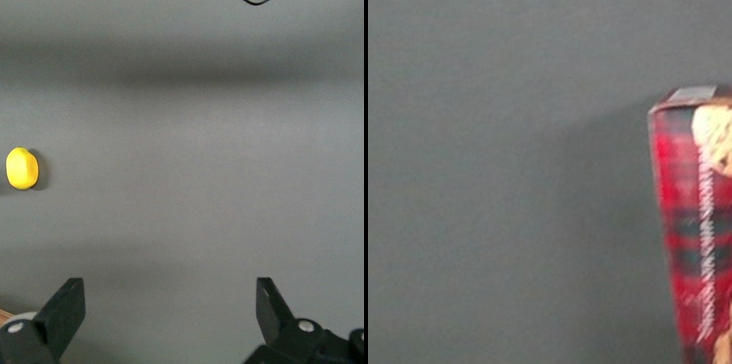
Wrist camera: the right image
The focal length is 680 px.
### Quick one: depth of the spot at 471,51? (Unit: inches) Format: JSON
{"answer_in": 14.7}

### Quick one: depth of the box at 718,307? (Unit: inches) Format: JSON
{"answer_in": 11.2}

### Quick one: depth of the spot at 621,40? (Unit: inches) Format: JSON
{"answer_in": 14.1}

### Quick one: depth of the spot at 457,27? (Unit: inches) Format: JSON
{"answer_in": 14.6}

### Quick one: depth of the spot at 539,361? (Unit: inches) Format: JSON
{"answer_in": 15.8}

